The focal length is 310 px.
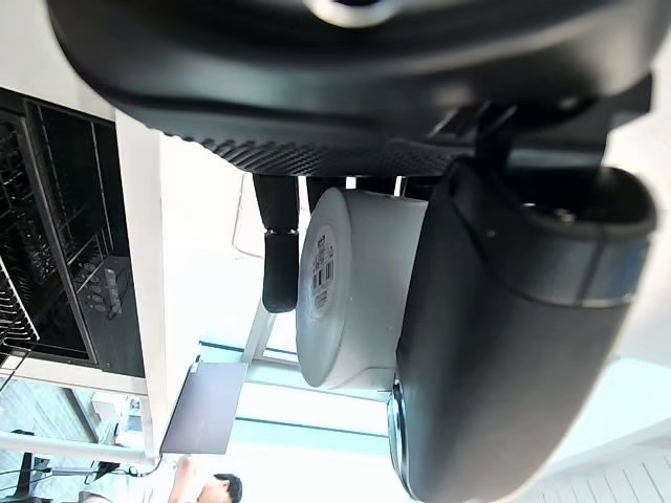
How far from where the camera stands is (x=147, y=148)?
31.5cm

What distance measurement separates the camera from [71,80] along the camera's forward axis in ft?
0.966

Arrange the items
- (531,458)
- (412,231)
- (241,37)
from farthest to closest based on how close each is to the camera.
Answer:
(412,231), (531,458), (241,37)

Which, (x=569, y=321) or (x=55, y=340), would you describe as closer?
(x=569, y=321)

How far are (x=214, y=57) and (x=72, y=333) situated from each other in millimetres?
767

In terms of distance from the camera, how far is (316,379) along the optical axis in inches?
3.74

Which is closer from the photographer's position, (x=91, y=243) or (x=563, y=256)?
(x=563, y=256)

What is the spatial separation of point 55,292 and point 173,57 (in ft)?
2.214

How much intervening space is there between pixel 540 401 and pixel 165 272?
493mm

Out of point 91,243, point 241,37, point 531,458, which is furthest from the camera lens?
point 91,243

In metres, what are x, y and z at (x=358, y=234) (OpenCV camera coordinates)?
(0.002, -0.009, 0.089)

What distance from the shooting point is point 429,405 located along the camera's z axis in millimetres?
63

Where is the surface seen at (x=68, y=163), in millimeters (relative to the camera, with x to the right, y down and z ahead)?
(-328, -118, 356)

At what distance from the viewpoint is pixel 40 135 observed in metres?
0.335

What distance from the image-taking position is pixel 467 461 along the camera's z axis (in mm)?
62

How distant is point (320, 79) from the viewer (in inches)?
1.73

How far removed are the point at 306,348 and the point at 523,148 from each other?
87 millimetres

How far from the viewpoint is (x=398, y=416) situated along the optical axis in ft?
0.249

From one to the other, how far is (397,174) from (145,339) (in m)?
0.598

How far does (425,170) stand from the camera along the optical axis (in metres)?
0.091

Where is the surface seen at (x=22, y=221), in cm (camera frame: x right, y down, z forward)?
(-45.9, -6.2, 42.4)

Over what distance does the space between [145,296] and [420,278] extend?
1.697 ft

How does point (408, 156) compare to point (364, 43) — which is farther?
point (408, 156)
